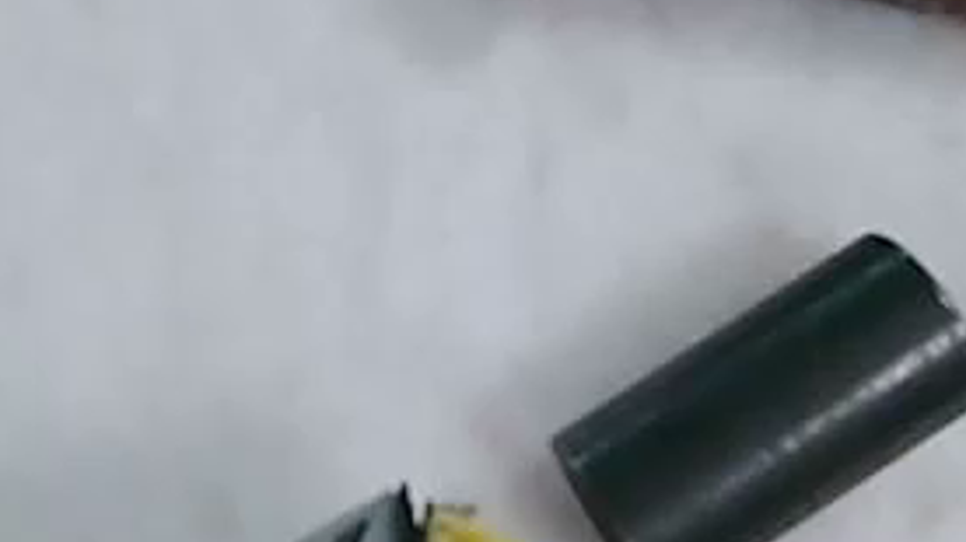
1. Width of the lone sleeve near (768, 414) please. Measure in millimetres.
19 millimetres
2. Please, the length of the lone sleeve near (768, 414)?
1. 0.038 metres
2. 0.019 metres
1. 0.038 metres
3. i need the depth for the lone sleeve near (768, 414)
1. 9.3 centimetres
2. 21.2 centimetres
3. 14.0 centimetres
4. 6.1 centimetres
3. 14.0 centimetres
